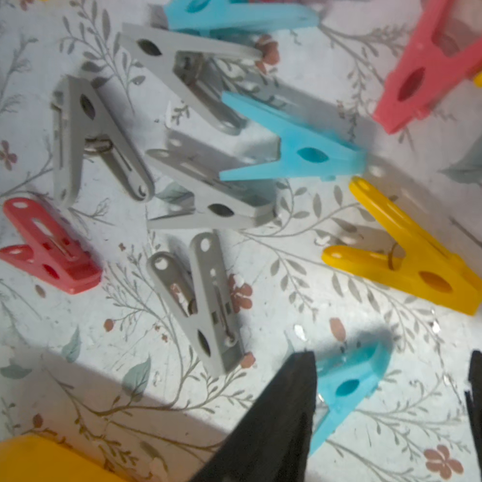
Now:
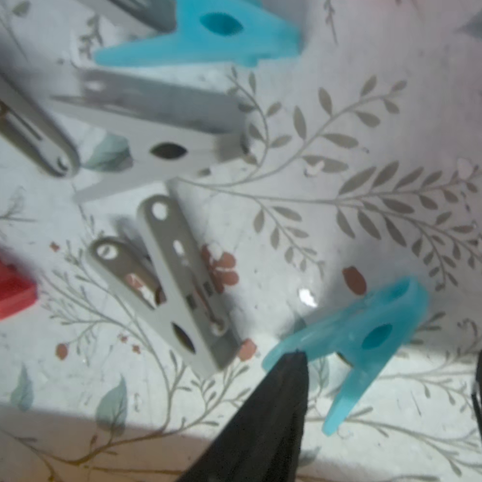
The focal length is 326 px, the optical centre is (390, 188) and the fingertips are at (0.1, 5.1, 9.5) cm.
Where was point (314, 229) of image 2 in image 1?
[314, 283]
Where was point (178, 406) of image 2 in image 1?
[186, 390]
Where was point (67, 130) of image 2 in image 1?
[150, 168]
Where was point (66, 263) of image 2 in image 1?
[127, 261]
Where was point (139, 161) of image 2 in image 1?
[199, 211]
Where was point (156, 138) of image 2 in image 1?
[215, 200]
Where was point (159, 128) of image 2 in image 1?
[218, 193]
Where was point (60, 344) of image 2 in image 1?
[109, 319]
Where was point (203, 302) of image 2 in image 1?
[223, 318]
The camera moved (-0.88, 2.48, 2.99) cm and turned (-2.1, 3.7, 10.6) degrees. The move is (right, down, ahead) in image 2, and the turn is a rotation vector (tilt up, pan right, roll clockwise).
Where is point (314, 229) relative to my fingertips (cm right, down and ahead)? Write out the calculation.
Match in image 1: (314, 283)
Lens distortion: small, but non-square pixels can throw off triangulation
Depth: about 10.0 cm
Right of the camera = (x - centre x) * depth / focal length = (314 - 390) * 10.0 / 326 = -2.3 cm
Down from the camera = (y - centre y) * depth / focal length = (229 - 188) * 10.0 / 326 = 1.3 cm
From the fingertips = (right, down, depth) - fingertips = (-2.3, 1.3, 10.0) - (0.1, 5.1, 9.5) = (-2.4, -3.8, 0.5) cm
Is that point where the fingertips would close? no
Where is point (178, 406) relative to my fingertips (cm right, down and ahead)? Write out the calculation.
Match in image 1: (186, 390)
Lens distortion: small, but non-square pixels can throw off triangulation
Depth: about 12.7 cm
Right of the camera: about -8.3 cm
Down from the camera: about 7.9 cm
From the fingertips = (right, down, depth) - fingertips = (-8.3, 7.9, 12.7) - (0.1, 5.1, 9.5) = (-8.4, 2.8, 3.2) cm
Is that point where the fingertips would close? no
